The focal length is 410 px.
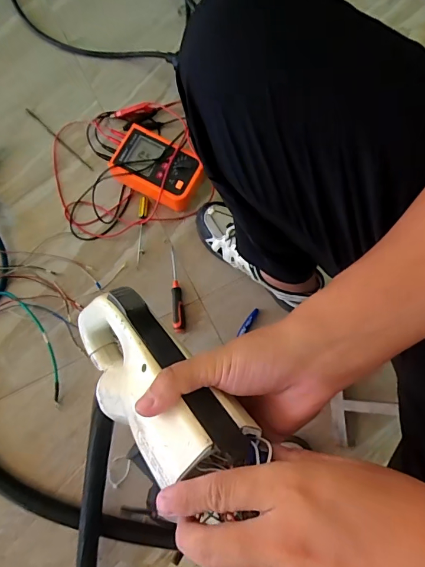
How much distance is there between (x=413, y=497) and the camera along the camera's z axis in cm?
19.4

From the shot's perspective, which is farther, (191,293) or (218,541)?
(191,293)

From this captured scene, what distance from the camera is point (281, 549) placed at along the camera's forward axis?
7.55 inches

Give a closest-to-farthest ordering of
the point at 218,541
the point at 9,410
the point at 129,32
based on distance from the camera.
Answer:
1. the point at 218,541
2. the point at 9,410
3. the point at 129,32

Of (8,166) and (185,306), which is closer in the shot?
(185,306)

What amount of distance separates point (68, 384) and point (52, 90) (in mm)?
614

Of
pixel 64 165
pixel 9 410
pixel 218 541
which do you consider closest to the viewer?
pixel 218 541

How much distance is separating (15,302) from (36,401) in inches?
7.24

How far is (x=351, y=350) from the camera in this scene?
0.26 meters

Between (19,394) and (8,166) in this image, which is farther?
(8,166)

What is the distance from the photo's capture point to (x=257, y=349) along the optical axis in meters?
0.26

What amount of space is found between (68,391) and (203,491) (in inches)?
22.77

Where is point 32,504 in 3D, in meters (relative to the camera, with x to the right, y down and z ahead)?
(-0.302, 0.369, 0.681)

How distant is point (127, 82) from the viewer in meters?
0.86

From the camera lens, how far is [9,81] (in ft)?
2.82

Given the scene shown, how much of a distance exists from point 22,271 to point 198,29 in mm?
600

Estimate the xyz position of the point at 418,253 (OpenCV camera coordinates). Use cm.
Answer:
(13.2, -1.9, 26.1)

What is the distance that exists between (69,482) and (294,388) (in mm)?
587

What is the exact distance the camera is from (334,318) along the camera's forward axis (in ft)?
0.86

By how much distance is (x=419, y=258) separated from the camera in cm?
25.9

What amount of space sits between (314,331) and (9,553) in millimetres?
727

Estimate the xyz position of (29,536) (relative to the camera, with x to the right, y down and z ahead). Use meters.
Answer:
(-0.311, 0.430, 0.692)

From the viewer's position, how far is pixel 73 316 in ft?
2.48
